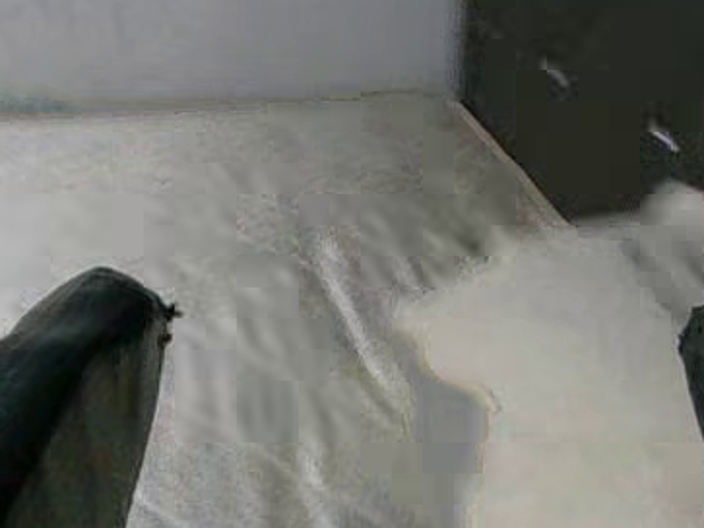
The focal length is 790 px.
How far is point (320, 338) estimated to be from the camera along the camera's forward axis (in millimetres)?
798

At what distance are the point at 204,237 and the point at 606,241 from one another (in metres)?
0.509

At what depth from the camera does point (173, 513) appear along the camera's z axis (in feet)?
1.964

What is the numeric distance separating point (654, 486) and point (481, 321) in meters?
0.206

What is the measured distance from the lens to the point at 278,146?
121.7cm

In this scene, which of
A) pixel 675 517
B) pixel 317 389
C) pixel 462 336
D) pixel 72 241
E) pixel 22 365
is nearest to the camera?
pixel 22 365

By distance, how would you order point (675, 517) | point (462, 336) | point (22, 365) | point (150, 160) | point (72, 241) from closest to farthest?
point (22, 365) → point (675, 517) → point (462, 336) → point (72, 241) → point (150, 160)

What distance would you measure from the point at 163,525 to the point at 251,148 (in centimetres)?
73.2

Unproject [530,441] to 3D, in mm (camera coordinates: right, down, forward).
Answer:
(107, 107, 472)

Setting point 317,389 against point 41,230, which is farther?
point 41,230

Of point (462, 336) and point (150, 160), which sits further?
point (150, 160)

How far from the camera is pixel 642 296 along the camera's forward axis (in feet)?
1.801

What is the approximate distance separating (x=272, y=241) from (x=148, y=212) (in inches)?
7.26

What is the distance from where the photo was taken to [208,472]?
63.6cm

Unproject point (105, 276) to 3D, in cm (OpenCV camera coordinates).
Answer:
(-3.0, 0.2, 9.8)

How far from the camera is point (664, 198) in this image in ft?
2.550

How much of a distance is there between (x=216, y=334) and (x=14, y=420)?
2.437ft

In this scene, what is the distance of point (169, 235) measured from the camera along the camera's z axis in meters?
0.980

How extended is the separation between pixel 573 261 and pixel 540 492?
0.233m

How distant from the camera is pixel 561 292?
0.579m

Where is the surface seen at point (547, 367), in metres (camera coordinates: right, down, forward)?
(0.128, 0.068, 0.511)

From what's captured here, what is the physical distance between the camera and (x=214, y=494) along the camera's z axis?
2.017 ft

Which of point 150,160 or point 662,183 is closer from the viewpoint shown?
point 662,183
